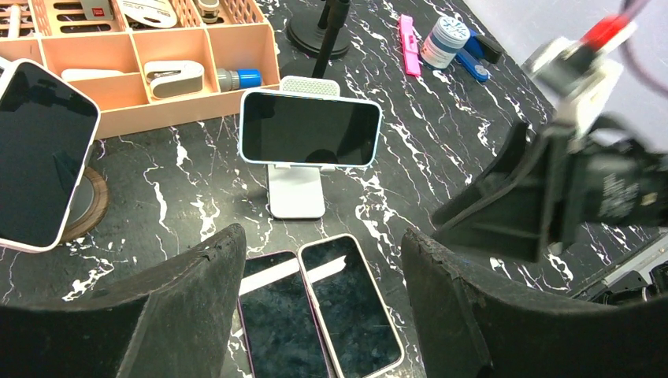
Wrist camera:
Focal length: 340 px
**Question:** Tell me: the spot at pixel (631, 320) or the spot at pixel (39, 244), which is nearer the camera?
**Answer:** the spot at pixel (631, 320)

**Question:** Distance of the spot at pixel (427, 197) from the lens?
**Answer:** 48 centimeters

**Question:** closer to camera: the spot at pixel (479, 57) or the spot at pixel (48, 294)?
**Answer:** the spot at pixel (48, 294)

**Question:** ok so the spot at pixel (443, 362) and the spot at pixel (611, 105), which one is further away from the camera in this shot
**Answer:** the spot at pixel (611, 105)

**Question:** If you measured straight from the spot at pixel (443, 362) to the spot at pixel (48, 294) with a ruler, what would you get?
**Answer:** 36 centimeters

